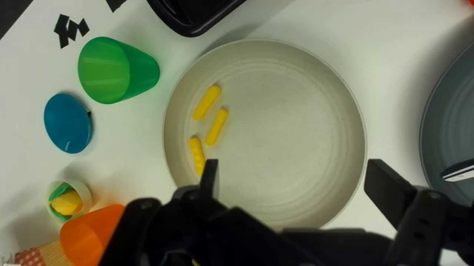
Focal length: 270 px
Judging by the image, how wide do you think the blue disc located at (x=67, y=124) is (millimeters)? Somewhere near 99 mm.
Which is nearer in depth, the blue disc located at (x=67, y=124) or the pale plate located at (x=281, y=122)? the pale plate
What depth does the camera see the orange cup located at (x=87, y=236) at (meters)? I'd say 0.386 m.
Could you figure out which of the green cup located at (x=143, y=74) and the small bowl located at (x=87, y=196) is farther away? The small bowl is farther.
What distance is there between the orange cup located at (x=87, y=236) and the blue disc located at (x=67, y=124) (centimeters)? Just about 18.1 cm.
